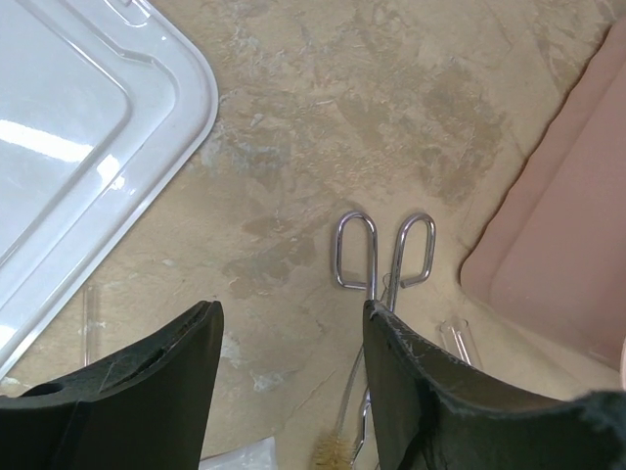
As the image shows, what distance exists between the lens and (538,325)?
0.227 meters

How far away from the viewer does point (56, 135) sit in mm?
191

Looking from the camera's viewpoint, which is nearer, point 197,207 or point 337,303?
point 197,207

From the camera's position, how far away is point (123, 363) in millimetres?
86

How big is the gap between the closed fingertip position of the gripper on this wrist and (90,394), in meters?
0.085

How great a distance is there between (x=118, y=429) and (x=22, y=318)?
16.9cm

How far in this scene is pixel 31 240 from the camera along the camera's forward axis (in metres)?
0.194

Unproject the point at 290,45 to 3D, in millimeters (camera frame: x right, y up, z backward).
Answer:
(-12, 106, -237)

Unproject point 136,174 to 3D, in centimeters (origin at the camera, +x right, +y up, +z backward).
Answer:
(-8.7, 3.0, -20.6)

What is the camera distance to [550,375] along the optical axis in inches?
13.71

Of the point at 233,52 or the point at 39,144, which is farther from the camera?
the point at 233,52

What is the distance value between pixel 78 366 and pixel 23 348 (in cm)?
2.8

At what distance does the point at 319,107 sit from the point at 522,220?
156 mm

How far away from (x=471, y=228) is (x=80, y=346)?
0.256 metres

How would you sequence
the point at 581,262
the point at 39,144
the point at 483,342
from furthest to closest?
the point at 483,342, the point at 581,262, the point at 39,144

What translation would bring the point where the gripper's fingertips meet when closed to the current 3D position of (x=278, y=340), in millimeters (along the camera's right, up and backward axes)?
(-14, -38, -111)

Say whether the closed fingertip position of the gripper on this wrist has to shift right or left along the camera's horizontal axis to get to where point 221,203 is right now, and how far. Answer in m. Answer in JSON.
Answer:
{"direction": "left", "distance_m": 0.044}

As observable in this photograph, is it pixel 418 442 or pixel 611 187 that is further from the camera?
pixel 611 187

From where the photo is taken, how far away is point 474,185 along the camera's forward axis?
29.4 centimetres

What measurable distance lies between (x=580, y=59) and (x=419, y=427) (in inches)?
13.51

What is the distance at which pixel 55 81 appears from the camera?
0.188 meters

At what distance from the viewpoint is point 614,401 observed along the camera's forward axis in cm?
3.2

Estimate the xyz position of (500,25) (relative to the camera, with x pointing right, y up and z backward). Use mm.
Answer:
(127, 141, -284)

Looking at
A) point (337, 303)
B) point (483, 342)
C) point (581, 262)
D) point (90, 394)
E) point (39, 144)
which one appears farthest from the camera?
point (483, 342)

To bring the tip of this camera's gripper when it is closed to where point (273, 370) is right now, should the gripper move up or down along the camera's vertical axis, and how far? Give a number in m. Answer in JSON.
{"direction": "down", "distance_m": 0.058}

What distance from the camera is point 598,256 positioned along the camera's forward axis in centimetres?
21.5

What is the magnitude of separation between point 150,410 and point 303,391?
8.01 inches
